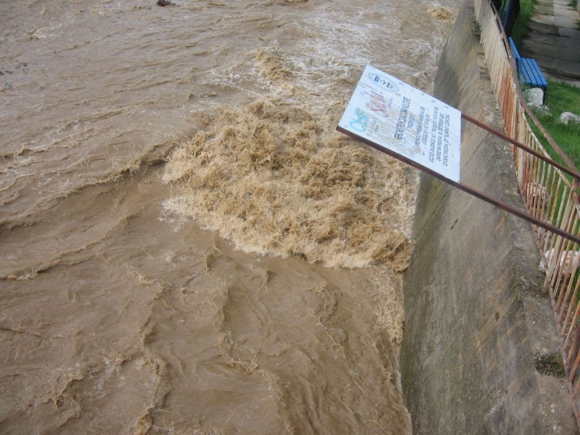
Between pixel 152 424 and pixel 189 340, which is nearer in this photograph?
pixel 152 424

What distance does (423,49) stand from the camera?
514 inches

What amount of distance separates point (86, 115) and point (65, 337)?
5.00 m

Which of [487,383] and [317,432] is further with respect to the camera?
[317,432]

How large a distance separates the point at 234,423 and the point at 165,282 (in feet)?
6.80

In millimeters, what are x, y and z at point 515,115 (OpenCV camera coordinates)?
(2737, -1240, 5887)

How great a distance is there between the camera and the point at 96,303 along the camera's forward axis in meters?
5.68

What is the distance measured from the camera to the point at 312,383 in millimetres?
5059

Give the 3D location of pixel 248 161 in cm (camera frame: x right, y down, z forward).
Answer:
(-69, -93, 807)

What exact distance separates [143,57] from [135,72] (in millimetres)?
814

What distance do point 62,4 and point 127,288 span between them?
35.4 feet

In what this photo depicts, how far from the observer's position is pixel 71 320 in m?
5.45

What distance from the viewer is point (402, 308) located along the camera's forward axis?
619 centimetres

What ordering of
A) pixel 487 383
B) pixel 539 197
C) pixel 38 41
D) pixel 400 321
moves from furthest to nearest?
pixel 38 41 > pixel 400 321 > pixel 539 197 > pixel 487 383

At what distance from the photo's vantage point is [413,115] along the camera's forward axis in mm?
4332

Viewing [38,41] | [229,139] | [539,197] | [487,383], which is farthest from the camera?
[38,41]

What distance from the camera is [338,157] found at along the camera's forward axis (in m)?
8.41

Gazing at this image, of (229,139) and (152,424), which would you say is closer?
(152,424)

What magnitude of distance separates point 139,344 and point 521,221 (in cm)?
407

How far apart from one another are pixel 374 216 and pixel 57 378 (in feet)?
15.5

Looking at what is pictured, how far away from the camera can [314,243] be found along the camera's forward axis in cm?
680

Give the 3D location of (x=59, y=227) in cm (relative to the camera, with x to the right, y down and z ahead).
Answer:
(-320, 15, 676)

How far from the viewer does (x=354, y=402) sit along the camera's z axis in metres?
4.99
